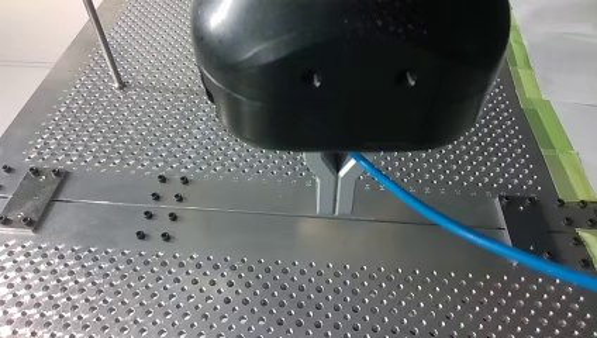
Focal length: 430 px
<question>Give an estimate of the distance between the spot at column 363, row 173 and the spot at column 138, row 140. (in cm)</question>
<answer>32.9 centimeters</answer>
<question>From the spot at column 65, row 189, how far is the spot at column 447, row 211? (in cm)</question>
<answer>49.6 centimeters</answer>
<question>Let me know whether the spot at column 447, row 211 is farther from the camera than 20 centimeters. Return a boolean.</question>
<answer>true</answer>
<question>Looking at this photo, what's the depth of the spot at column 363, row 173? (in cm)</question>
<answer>59.2 centimeters</answer>
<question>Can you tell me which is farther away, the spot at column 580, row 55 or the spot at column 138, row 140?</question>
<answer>the spot at column 580, row 55</answer>
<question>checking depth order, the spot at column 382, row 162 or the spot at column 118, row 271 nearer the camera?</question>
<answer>the spot at column 118, row 271</answer>
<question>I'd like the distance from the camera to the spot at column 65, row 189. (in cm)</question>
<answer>56.2 centimeters</answer>
